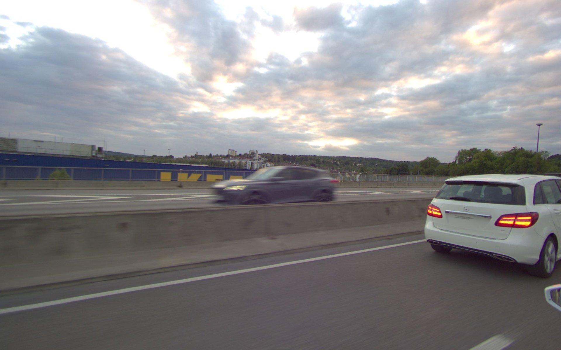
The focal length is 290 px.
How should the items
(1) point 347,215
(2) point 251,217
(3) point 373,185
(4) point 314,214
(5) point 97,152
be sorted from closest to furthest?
(2) point 251,217
(4) point 314,214
(1) point 347,215
(3) point 373,185
(5) point 97,152

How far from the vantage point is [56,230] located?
4216 mm

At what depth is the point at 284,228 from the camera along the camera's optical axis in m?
6.20

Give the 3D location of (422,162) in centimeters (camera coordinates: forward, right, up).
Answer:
(455, 222, 23)

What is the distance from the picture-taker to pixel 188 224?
522cm

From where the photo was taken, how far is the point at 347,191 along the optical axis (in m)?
10.6

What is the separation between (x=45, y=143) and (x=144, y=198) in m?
55.2

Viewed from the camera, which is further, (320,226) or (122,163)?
(122,163)

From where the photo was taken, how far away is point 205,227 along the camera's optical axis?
5342mm

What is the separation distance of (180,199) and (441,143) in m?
12.2

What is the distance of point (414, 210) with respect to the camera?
4651mm

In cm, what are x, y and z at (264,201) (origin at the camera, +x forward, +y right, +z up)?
(977, -62, -81)

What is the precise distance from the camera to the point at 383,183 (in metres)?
31.4

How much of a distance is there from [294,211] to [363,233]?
180 centimetres

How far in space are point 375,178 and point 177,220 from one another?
113 ft

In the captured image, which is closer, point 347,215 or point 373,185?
point 347,215

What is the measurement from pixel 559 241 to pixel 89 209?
40.9 ft

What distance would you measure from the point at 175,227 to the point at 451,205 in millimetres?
4486

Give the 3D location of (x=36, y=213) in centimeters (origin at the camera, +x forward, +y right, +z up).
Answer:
(886, -759, -107)

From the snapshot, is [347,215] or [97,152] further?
[97,152]

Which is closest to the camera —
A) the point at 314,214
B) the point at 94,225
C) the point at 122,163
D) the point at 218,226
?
the point at 94,225

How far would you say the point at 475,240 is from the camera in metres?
3.94

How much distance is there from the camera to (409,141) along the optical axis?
4.71m
